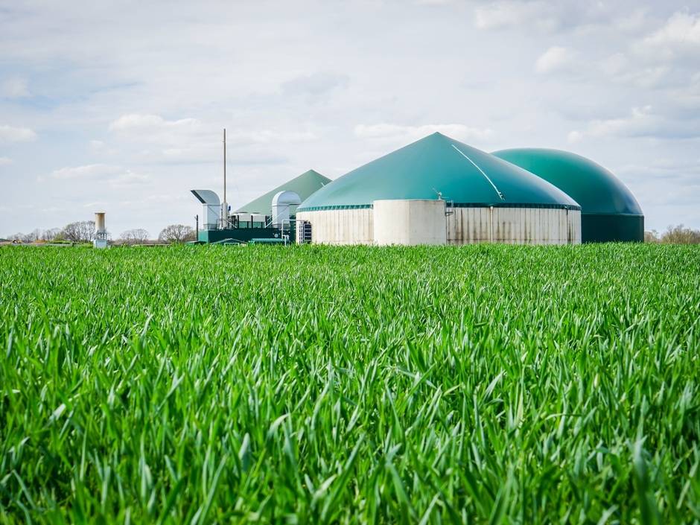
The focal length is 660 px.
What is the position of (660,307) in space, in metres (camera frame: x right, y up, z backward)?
(2.02, -0.30, -4.30)

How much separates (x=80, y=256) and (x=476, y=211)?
21.9 m

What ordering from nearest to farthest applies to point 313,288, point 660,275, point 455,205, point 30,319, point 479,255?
point 30,319 → point 313,288 → point 660,275 → point 479,255 → point 455,205

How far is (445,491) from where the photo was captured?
4.22ft

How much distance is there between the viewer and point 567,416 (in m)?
1.77

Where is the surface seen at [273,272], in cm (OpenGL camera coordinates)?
(-92, -12, -795)

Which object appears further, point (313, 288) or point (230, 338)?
point (313, 288)

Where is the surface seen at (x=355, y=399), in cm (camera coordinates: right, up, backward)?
(2, -42, -204)

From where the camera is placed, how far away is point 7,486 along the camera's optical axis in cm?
152

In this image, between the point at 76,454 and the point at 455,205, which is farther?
the point at 455,205

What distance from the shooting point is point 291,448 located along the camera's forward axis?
1.30m

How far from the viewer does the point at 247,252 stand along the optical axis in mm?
13289

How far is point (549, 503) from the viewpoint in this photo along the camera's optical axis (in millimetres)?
1336

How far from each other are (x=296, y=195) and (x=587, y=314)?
4207cm

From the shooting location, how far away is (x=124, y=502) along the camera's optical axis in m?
1.22

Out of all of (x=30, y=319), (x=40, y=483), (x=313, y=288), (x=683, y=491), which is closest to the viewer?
(x=683, y=491)

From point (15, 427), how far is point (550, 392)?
1635mm

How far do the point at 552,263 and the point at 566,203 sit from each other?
26594mm

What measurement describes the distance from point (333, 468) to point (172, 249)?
47.7 feet

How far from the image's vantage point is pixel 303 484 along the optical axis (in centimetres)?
145

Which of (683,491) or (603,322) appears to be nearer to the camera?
(683,491)

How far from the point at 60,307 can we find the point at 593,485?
3787mm

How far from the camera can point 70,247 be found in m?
18.8
